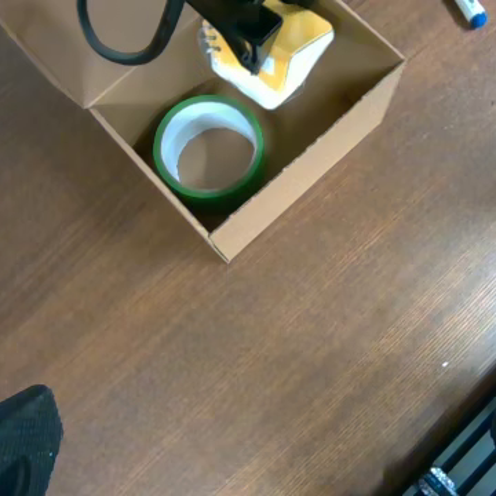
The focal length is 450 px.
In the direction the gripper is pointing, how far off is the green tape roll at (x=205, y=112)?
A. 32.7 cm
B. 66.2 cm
A. 32.7 cm
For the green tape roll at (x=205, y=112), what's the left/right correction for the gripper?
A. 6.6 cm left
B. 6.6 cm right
A. 6.6 cm left
